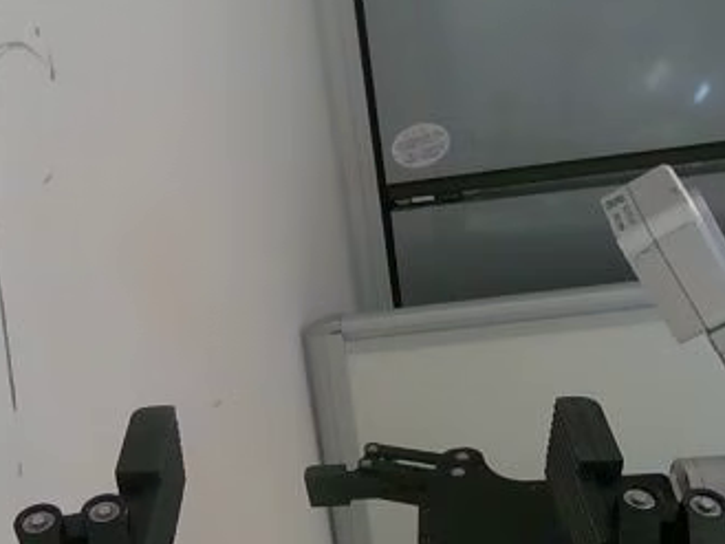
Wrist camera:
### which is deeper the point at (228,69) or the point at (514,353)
the point at (514,353)

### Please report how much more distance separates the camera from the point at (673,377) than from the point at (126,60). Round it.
approx. 39 centimeters

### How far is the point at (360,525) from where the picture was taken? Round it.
approx. 88 centimeters

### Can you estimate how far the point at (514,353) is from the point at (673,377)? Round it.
approx. 16 centimeters

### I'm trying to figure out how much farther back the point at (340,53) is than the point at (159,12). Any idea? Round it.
approx. 52 centimeters

